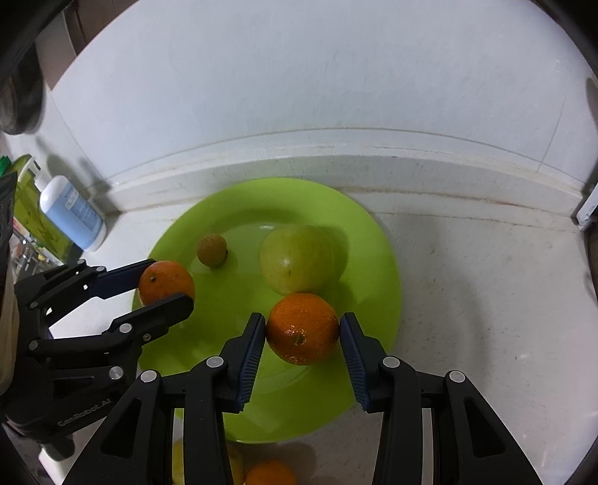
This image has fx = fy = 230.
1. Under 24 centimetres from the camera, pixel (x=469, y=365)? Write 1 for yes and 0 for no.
1
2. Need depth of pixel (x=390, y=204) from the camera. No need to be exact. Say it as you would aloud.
twenty centimetres
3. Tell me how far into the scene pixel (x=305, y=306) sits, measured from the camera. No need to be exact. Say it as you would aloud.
twelve centimetres
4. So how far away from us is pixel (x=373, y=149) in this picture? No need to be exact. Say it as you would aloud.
eighteen centimetres
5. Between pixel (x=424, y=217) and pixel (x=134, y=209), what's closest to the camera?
pixel (x=424, y=217)
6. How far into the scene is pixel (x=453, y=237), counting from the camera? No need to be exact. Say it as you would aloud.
eighteen centimetres
